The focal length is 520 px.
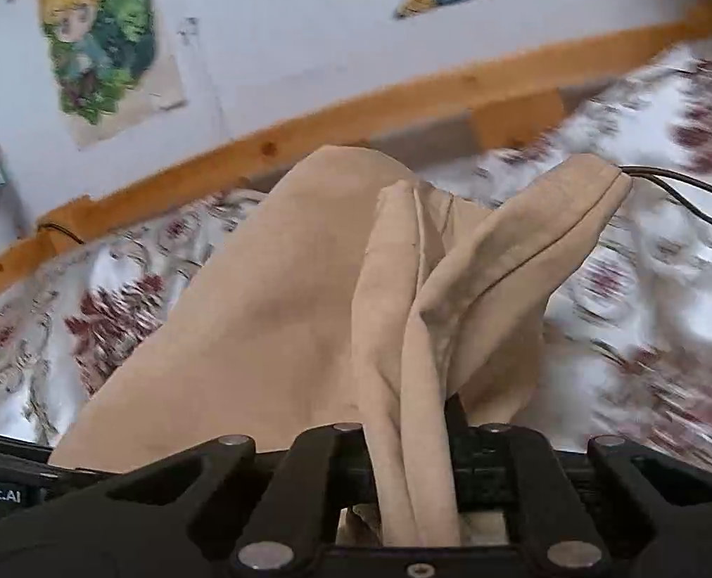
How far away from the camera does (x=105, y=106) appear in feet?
2.640

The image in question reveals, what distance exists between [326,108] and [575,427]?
20.86 inches

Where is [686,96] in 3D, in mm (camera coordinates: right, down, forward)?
(312, -187, 407)

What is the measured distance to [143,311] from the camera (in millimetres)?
615

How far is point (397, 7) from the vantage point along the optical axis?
0.652m

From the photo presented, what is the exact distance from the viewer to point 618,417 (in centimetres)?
28.4

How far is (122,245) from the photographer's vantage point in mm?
682

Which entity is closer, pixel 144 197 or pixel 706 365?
pixel 706 365

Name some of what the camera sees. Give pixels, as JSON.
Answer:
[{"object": "garment", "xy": [409, 391]}]

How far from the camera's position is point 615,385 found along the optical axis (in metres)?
0.308

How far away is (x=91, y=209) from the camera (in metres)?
0.821

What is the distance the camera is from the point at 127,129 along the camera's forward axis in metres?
0.815

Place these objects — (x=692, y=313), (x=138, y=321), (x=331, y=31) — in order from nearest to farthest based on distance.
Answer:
(x=692, y=313) < (x=138, y=321) < (x=331, y=31)

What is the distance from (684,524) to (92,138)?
3.237 feet

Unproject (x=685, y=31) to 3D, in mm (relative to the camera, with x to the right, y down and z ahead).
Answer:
(406, -329, 507)

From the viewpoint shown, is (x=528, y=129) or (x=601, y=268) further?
(x=528, y=129)

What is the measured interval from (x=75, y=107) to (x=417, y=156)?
0.629 meters

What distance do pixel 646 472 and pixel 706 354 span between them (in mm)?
262
